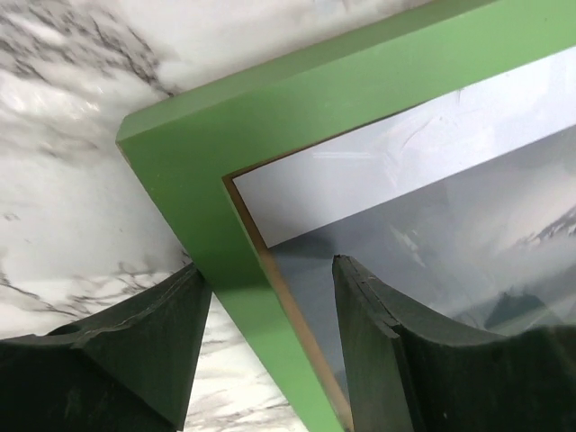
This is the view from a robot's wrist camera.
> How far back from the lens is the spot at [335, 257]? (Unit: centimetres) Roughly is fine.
15 cm
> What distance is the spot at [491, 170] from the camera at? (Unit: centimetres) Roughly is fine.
15 cm
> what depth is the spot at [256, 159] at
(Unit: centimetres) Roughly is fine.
10 cm
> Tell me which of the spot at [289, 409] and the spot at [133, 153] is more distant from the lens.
The spot at [289, 409]
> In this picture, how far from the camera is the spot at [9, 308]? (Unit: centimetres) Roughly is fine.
14 cm
